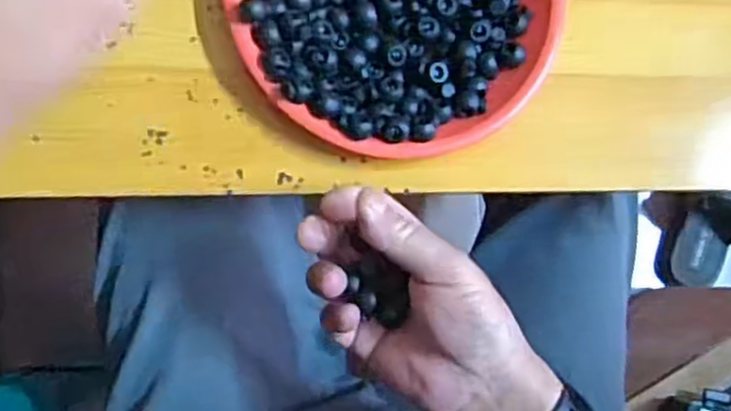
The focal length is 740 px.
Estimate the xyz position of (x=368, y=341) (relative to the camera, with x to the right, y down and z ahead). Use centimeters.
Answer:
(0.2, 7.6, 40.6)

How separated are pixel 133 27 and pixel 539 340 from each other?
382mm

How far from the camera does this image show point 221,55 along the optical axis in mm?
459

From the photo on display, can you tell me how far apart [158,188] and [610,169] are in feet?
0.96

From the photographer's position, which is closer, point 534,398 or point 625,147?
point 534,398

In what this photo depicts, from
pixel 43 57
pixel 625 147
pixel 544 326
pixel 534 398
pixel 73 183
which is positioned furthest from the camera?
pixel 544 326

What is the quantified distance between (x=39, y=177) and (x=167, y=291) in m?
0.11

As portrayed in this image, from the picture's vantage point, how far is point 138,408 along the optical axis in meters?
0.49

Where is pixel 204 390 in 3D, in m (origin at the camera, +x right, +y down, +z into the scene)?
(-0.105, 0.124, 0.493)

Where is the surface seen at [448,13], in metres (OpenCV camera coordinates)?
(0.051, -0.113, 0.447)

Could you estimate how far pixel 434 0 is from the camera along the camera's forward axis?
1.474ft

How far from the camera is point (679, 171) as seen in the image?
19.21 inches

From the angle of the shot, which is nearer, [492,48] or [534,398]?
[534,398]

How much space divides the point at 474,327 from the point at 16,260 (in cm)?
74.1

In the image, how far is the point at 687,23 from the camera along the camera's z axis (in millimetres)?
471

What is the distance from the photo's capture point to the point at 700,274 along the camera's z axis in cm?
92.7

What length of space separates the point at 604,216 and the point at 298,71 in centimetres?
29.5

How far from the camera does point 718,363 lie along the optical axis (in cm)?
63.5

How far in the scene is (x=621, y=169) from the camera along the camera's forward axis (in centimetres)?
49.7

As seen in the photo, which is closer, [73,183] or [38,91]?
[38,91]

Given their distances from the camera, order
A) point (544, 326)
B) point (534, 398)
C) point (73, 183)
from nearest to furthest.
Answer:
point (534, 398)
point (73, 183)
point (544, 326)

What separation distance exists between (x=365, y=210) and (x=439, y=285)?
0.05 meters

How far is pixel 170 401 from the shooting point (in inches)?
19.43
